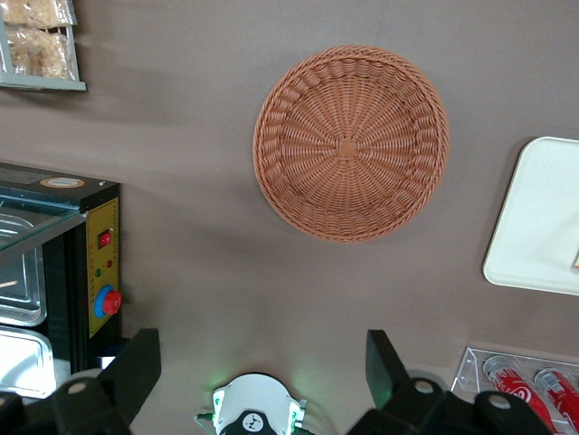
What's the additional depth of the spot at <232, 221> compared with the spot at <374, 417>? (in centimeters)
55.1cm
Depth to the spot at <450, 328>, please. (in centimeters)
68.2cm
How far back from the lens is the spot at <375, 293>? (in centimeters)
66.6cm
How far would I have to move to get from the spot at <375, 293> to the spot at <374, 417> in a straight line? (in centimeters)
60.4cm
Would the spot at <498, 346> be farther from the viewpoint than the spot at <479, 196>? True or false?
true
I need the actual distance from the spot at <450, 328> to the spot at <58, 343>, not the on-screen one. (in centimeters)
70.8cm
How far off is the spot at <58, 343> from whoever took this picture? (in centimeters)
58.6cm
